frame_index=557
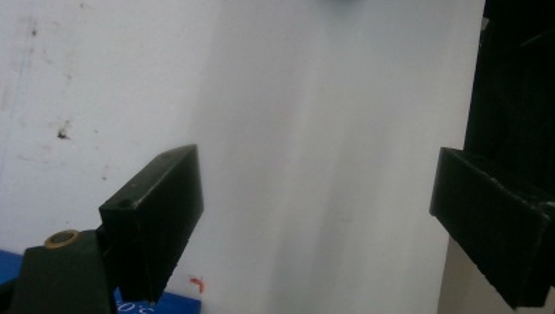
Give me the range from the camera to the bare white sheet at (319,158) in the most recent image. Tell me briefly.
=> Depth: 18.9 cm.
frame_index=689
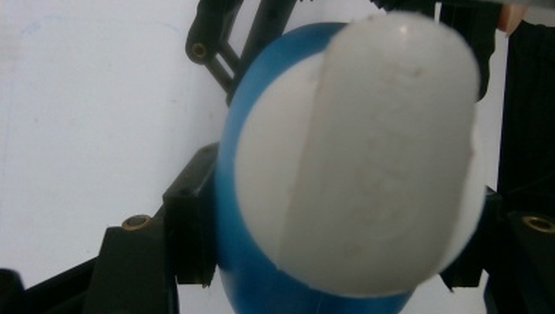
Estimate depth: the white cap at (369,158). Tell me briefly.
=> The camera is 5.4 cm from the white cap at (369,158).
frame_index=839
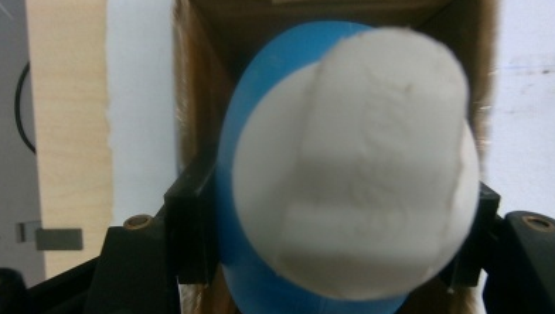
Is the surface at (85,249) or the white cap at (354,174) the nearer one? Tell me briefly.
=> That would be the white cap at (354,174).
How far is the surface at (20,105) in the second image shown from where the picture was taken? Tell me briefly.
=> The surface at (20,105) in the second image shown sits about 31.5 cm away.
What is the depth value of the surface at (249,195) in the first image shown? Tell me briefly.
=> 19.4 cm from the camera.
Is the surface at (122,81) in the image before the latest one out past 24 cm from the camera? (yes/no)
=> yes
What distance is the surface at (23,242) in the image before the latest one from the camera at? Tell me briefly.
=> It's about 31.3 cm away.
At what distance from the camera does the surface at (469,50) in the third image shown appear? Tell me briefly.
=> Estimated at 9.6 cm.
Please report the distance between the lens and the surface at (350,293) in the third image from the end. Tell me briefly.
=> Approximately 18.4 cm.
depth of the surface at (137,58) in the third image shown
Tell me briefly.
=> That's 26.4 cm.
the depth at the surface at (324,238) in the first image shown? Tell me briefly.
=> About 18.7 cm from the camera.
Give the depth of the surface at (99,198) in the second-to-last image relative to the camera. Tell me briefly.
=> Its depth is about 30.8 cm.
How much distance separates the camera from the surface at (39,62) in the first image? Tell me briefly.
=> Its depth is about 21.6 cm.
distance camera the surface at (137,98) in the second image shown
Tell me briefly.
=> Around 30.6 cm.
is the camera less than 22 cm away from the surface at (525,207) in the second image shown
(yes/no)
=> no
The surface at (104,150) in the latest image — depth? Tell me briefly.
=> It's 27.8 cm away.
